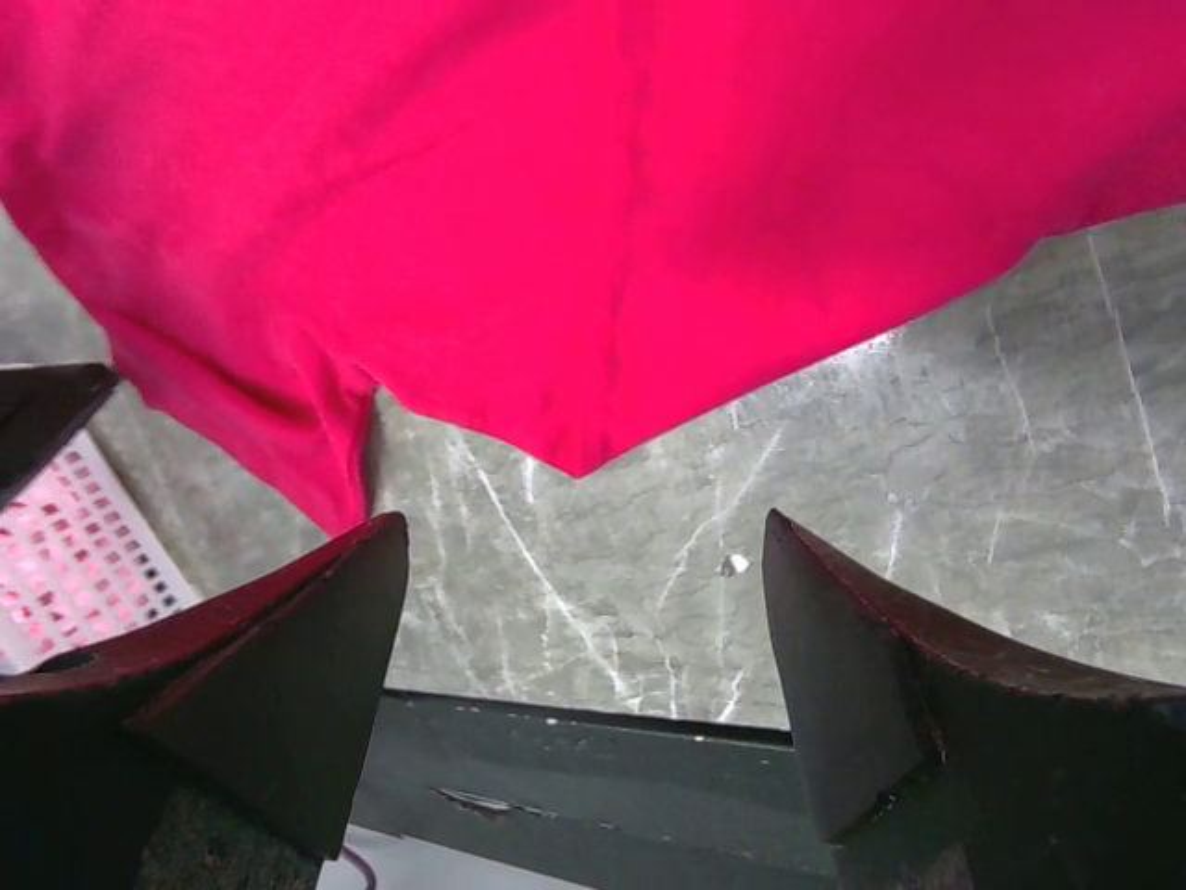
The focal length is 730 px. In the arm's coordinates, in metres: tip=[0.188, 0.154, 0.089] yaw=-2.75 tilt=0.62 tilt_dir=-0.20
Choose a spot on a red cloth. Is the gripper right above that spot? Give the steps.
Red cloth: pixel (562, 221)
Going straight down, the gripper lands at: (732, 383)
Gap right in the image ≈ -0.055 m
Gap up in the image ≈ 0.039 m
Image right, in the arm's axes = (cos(yaw), sin(yaw)) = (cos(-2.75), sin(-2.75)) = (-0.924, -0.382)
Image up, in the arm's axes = (-sin(yaw), cos(yaw)) = (0.382, -0.924)
Move = gap right * image right + gap up * image up = -0.055 * (-0.924, -0.382) + 0.039 * (0.382, -0.924) = (0.066, -0.015) m
Target = tip + move = (0.188, 0.154) + (0.066, -0.015) = (0.254, 0.139) m
Length of the move = sqrt(0.066^2 + (-0.015)^2) = 0.068 m
Lined up (within 0.02 m)? 0.068 >= 0.02, so no
